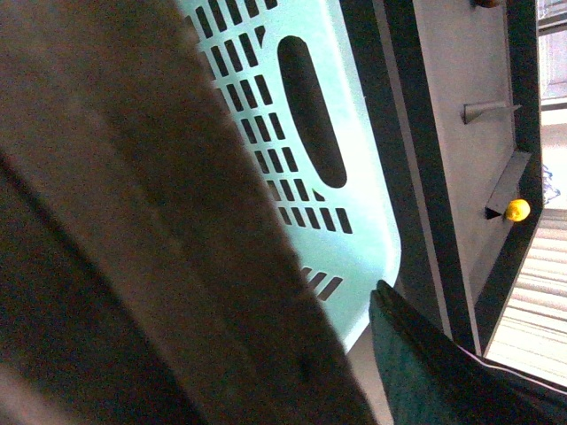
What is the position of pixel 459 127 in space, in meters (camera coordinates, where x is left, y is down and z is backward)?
(-0.412, -0.208, -0.822)

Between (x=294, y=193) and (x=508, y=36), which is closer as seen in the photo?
(x=294, y=193)

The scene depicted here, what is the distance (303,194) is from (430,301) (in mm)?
481

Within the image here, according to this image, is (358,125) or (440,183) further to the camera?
(440,183)

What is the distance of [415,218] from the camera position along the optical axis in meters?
0.573

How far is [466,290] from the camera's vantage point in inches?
28.87

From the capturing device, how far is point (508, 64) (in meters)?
1.066

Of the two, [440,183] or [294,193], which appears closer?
[294,193]

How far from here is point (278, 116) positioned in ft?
0.860

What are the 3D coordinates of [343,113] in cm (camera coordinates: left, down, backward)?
(-4.0, -7.0, -23.8)

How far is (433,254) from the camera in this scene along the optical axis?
0.616 meters

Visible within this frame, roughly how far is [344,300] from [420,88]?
426 mm

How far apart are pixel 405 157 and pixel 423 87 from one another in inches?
5.13

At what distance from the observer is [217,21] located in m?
0.245

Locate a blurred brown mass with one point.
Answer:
(134, 222)

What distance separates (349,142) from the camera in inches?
9.82

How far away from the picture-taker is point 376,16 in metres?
0.439

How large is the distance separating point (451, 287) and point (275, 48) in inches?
26.51
